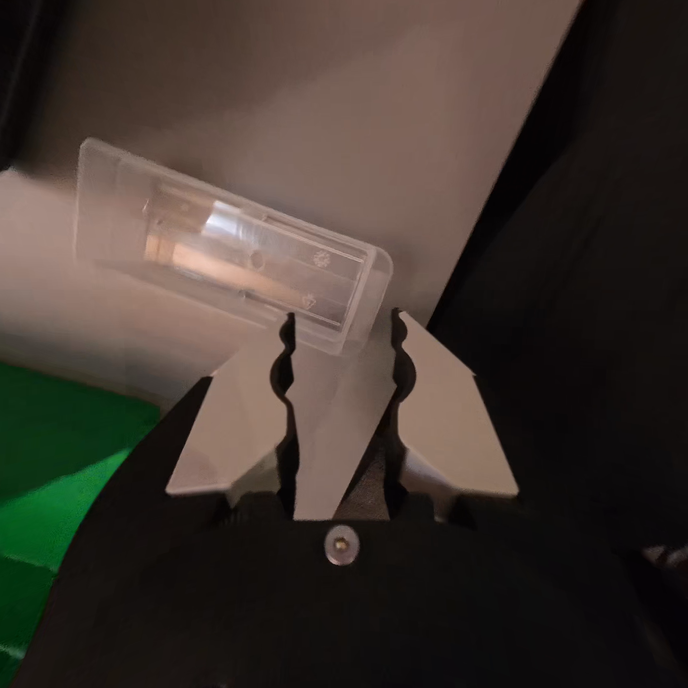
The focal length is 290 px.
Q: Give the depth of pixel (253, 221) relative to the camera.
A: Looks like 0.172 m.
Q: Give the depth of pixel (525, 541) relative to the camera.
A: Looks like 0.053 m.
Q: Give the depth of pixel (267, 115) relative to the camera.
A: Looks like 0.157 m.
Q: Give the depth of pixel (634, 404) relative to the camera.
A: Looks like 0.178 m.
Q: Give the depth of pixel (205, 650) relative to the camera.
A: Looks like 0.039 m.
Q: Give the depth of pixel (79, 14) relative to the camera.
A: Looks like 0.150 m.
